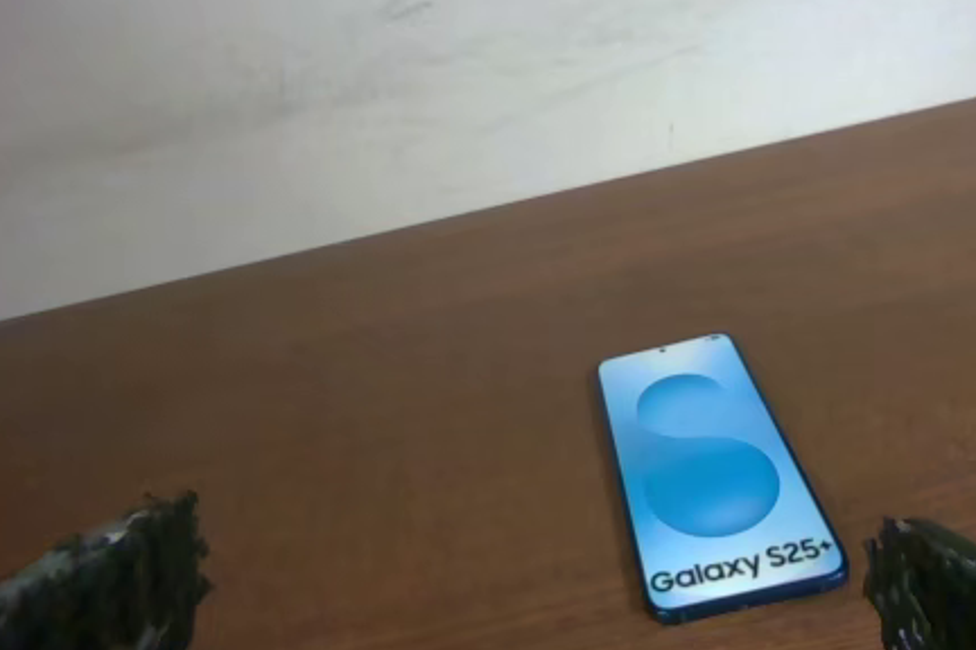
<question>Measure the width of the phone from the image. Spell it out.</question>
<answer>Seven centimetres.</answer>
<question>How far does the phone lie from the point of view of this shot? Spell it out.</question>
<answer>Twenty-eight centimetres.</answer>
